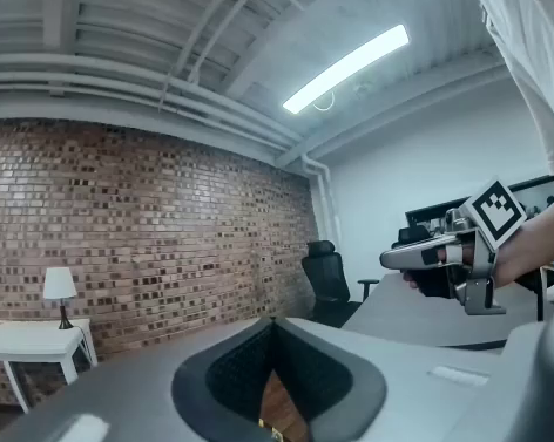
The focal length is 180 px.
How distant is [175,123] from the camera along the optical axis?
1.619 metres

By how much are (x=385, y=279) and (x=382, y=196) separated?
1511 millimetres

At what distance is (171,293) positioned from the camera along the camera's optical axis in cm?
127.1

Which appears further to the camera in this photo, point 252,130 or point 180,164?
point 252,130

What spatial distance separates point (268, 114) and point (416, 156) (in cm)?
210.6

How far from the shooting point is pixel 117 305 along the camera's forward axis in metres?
0.955

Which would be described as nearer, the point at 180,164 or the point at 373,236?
the point at 180,164

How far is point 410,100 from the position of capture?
1.553 metres

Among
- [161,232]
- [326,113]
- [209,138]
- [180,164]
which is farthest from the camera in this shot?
[326,113]

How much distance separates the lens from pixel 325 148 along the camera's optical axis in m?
2.383

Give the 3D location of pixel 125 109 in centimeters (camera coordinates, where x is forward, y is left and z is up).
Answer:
(123.9, 146.6, 111.3)

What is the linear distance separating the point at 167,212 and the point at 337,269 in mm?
1812

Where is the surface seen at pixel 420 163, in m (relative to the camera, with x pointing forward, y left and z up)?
(1.961, -1.926, 0.790)

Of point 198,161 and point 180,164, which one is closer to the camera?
point 180,164

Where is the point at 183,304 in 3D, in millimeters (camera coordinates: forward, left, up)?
(1312, 800, -712)

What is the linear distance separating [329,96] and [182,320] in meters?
3.056

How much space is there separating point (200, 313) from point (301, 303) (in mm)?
1429

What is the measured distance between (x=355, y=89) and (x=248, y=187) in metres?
1.587

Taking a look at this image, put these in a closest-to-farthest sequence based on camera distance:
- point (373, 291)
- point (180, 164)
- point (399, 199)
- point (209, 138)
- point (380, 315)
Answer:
1. point (380, 315)
2. point (373, 291)
3. point (180, 164)
4. point (209, 138)
5. point (399, 199)

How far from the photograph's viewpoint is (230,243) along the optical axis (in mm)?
1794

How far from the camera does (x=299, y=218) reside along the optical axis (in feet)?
8.988

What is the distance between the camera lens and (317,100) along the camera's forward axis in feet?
7.003

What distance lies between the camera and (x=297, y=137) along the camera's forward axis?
2.274 metres
